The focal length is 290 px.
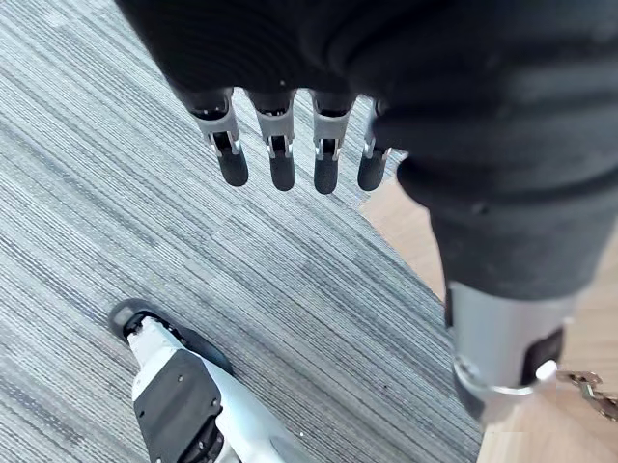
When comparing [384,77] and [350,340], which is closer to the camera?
[384,77]

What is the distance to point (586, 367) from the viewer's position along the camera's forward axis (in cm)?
41.3

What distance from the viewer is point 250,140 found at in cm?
58.6

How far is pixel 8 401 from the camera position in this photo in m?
0.343

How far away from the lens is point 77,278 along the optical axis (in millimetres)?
412

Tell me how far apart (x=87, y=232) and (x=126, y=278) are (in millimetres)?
90

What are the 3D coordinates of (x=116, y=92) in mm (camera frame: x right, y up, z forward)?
(-359, 264, 524)

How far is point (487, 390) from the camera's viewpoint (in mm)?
70

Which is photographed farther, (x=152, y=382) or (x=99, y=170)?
(x=99, y=170)

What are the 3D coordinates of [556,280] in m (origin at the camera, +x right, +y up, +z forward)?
(0.039, -0.007, 0.049)

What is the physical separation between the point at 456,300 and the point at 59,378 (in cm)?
49.6

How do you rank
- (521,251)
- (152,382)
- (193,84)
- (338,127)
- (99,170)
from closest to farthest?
1. (521,251)
2. (193,84)
3. (338,127)
4. (152,382)
5. (99,170)

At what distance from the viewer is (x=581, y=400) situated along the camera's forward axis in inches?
17.98

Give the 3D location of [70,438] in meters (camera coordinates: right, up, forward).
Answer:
(-0.300, -0.240, 0.351)

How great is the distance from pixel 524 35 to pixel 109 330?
50.5 cm

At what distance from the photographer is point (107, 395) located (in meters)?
0.378

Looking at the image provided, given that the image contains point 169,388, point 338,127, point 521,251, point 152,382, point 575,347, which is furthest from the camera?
point 575,347

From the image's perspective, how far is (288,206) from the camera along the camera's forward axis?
563 millimetres

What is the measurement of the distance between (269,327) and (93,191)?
34.7 centimetres

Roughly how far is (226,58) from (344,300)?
1.619 ft

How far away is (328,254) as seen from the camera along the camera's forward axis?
55.5cm

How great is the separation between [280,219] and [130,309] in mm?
271

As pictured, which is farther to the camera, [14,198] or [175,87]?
[14,198]
